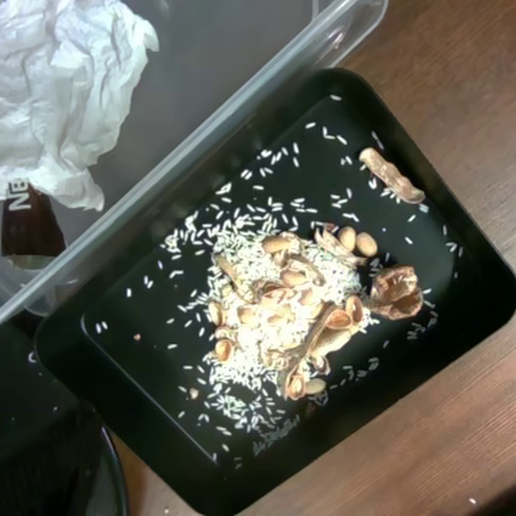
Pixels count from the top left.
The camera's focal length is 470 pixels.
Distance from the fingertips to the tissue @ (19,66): 25.1 cm.
